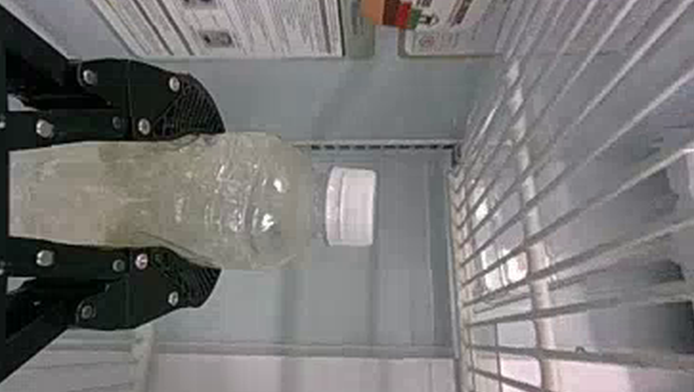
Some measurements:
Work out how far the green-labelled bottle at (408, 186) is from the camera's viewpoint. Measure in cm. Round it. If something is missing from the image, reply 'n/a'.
n/a
Locate a white-capped bottle and estimate the distance from the camera (cm). If something is missing from the image, reply 'n/a'.
(257, 201), 15 centimeters
